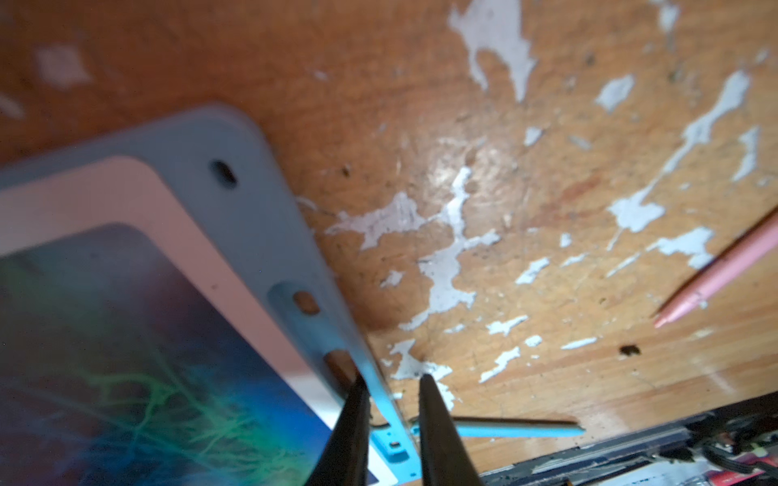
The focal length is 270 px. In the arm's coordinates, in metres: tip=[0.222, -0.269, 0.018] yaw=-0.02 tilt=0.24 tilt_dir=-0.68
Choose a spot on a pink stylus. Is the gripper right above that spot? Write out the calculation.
Pink stylus: at (714, 279)
Where the gripper would land: (391, 387)
Offset right in the image ≈ 0.108 m
Offset up in the image ≈ 0.032 m
Image right, in the arm's axes = (cos(yaw), sin(yaw)) = (cos(-0.02), sin(-0.02)) = (1.000, -0.020)
Image up, in the arm's axes = (-sin(yaw), cos(yaw)) = (0.020, 1.000)
Move = offset right × image right + offset up × image up = 0.108 × (1.000, -0.020) + 0.032 × (0.020, 1.000) = (0.109, 0.030) m
Target = tip + move = (0.222, -0.269) + (0.109, 0.030) = (0.331, -0.239) m
Distance to move = √(0.109² + 0.030²) = 0.113 m
Lined up (within 0.02 m)? 0.113 ≥ 0.02, so no
